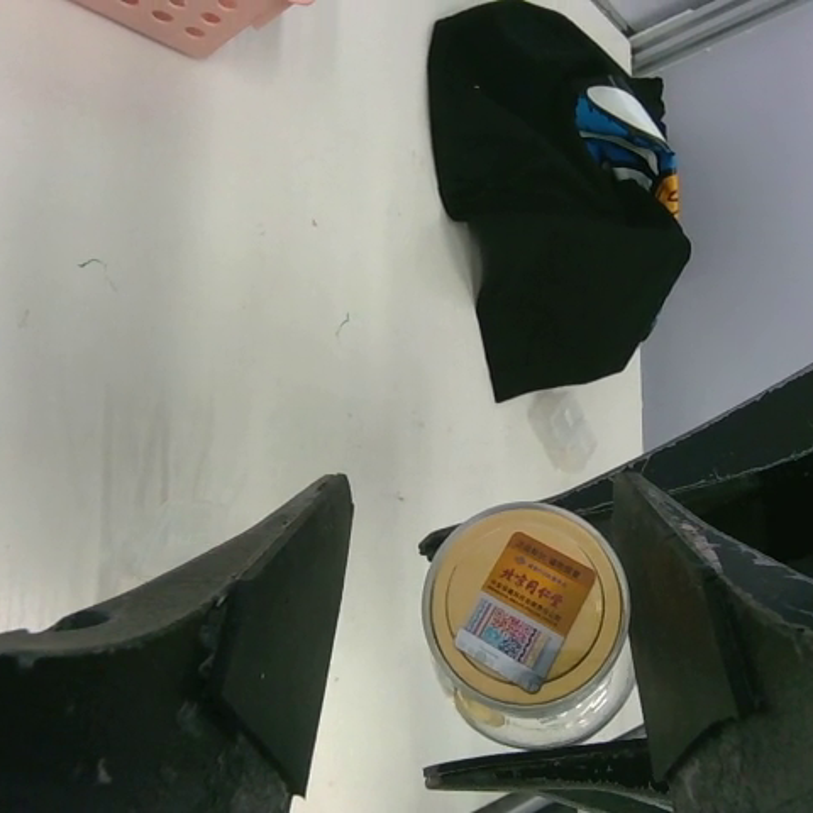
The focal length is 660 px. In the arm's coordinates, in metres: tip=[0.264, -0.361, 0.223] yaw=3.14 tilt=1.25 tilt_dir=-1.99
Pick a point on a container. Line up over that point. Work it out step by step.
Container: at (525, 597)
Spot straight below the gripper: (99, 506)
Gap right in the image ≈ -0.013 m (measured in the arm's xy plane; from this camera angle, the point appears right of the landing spot)
Gap up in the image ≈ -0.021 m
Image right, in the arm's axes = (cos(yaw), sin(yaw)) = (cos(3.14), sin(3.14)) = (-1.000, 0.002)
Image up, in the arm's axes = (-sin(yaw), cos(yaw)) = (-0.002, -1.000)
Move = gap right * image right + gap up * image up = -0.013 * (-1.000, 0.002) + (-0.021) * (-0.002, -1.000) = (0.013, 0.021) m
Target = tip + move = (0.264, -0.361) + (0.013, 0.021) = (0.277, -0.340) m
Distance to move = sqrt(0.013^2 + 0.021^2) = 0.025 m
Lined up already (within 0.02 m)? 0.025 >= 0.02, so no
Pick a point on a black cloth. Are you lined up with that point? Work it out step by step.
Black cloth: at (583, 254)
Spot straight below the gripper: (99, 506)
Gap right in the image ≈ 0.275 m
Gap up in the image ≈ 0.178 m
Image right, in the arm's axes = (cos(yaw), sin(yaw)) = (cos(3.14), sin(3.14)) = (-1.000, 0.002)
Image up, in the arm's axes = (-sin(yaw), cos(yaw)) = (-0.002, -1.000)
Move = gap right * image right + gap up * image up = 0.275 * (-1.000, 0.002) + 0.178 * (-0.002, -1.000) = (-0.275, -0.177) m
Target = tip + move = (0.264, -0.361) + (-0.275, -0.177) = (-0.011, -0.538) m
Distance to move = sqrt((-0.275)^2 + (-0.177)^2) = 0.327 m
Lined up (within 0.02 m)? 0.327 >= 0.02, so no
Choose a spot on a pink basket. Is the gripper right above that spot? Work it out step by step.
Pink basket: at (195, 26)
Spot straight below the gripper: (99, 506)
Gap right in the image ≈ 0.008 m
Gap up in the image ≈ 0.217 m
Image right, in the arm's axes = (cos(yaw), sin(yaw)) = (cos(3.14), sin(3.14)) = (-1.000, 0.002)
Image up, in the arm's axes = (-sin(yaw), cos(yaw)) = (-0.002, -1.000)
Move = gap right * image right + gap up * image up = 0.008 * (-1.000, 0.002) + 0.217 * (-0.002, -1.000) = (-0.008, -0.217) m
Target = tip + move = (0.264, -0.361) + (-0.008, -0.217) = (0.256, -0.578) m
Distance to move = sqrt((-0.008)^2 + (-0.217)^2) = 0.217 m
Lined up (within 0.02 m)? 0.217 >= 0.02, so no
